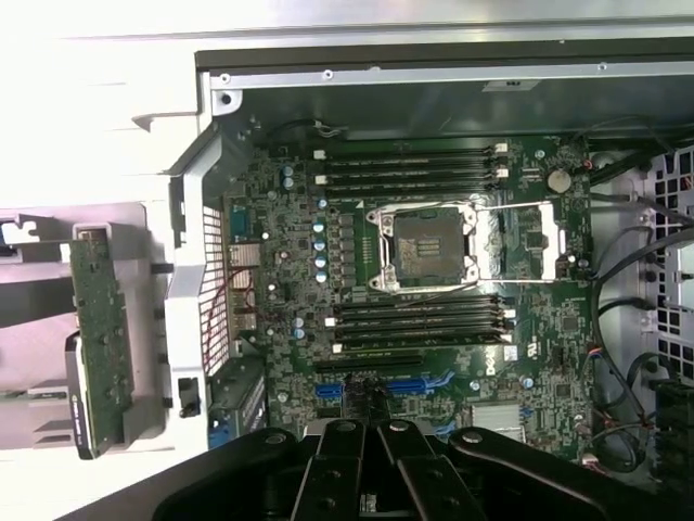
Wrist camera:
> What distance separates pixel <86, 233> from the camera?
Maybe 319 mm.
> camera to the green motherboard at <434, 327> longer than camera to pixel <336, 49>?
yep
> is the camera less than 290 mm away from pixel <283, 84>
yep
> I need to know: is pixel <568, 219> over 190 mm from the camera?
yep
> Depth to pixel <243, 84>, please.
Close to 205 mm.
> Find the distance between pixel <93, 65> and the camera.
366 mm or so.
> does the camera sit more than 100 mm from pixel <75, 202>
yep
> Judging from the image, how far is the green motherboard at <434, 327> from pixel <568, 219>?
Estimated: 147 mm.
